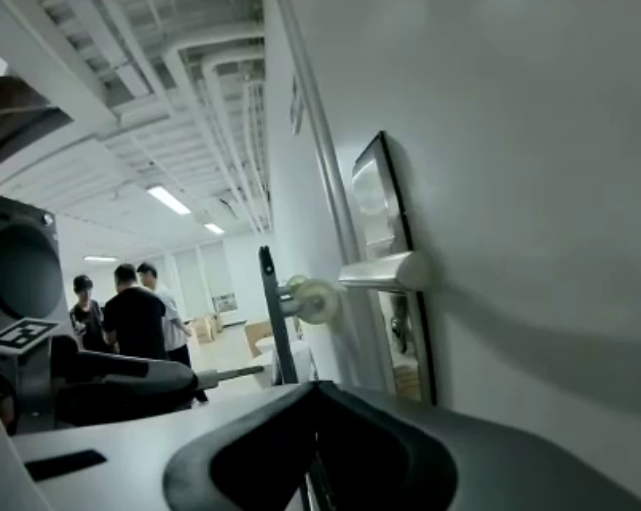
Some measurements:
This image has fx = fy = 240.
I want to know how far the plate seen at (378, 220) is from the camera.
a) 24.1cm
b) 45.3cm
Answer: a)
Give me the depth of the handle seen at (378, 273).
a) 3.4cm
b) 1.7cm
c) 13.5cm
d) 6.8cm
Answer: c)
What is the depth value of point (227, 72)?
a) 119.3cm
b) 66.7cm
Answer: a)
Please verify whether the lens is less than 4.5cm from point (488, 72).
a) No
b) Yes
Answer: a)
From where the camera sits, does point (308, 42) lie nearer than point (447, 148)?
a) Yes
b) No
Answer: b)
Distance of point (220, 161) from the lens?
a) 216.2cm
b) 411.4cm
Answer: a)
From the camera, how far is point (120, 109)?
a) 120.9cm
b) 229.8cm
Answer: a)
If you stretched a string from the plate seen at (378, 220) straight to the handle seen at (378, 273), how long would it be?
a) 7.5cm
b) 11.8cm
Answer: b)
